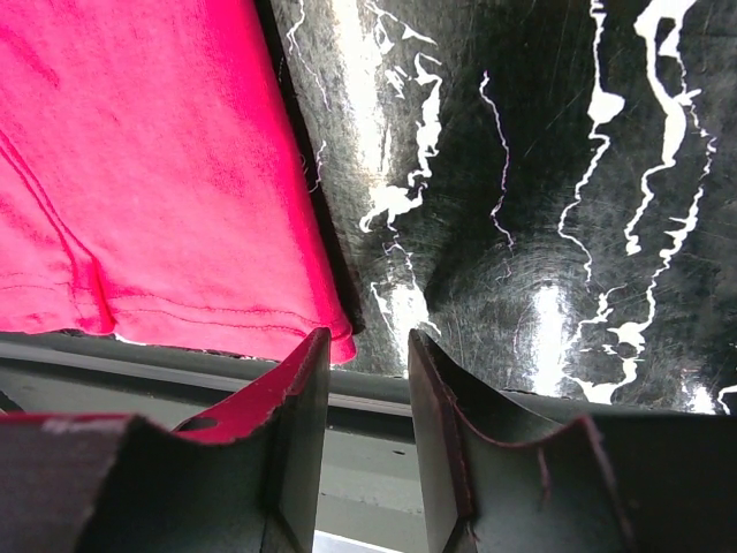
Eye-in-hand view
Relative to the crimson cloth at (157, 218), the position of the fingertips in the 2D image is lower.
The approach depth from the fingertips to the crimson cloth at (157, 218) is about 0.038 metres.
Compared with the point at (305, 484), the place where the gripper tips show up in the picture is higher.
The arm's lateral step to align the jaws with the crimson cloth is 0.074 metres to the left.
